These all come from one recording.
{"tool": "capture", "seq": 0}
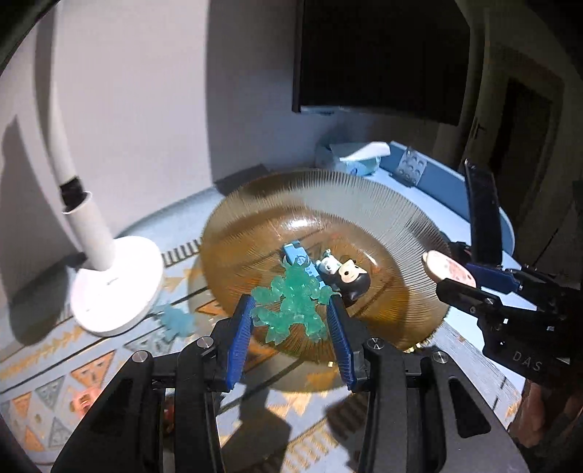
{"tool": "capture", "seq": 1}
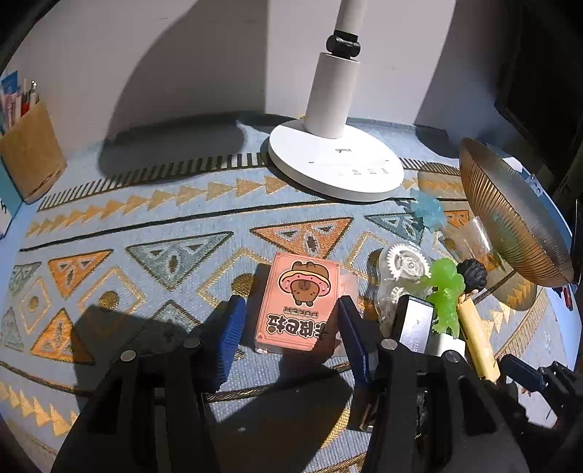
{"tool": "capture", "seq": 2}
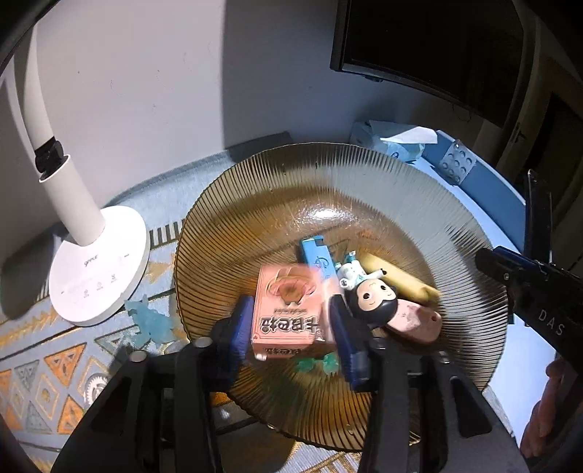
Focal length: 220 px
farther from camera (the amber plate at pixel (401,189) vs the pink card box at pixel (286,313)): the amber plate
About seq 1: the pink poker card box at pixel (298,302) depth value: 111 mm
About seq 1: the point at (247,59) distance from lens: 202 mm
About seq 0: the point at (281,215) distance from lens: 318 mm
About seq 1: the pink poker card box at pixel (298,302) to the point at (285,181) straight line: 128 mm
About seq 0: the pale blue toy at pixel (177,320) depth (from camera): 194 mm
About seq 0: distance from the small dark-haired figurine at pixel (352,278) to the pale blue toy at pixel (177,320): 183 mm
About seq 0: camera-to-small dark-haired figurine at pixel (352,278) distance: 220 mm
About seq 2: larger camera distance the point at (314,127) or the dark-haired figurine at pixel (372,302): the point at (314,127)
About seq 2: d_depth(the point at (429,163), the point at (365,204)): 145 mm
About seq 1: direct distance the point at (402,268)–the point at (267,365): 109 mm
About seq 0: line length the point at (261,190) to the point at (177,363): 254 mm
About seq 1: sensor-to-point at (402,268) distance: 142 mm
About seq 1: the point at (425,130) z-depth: 334 mm
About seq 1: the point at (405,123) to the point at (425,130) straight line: 56 mm
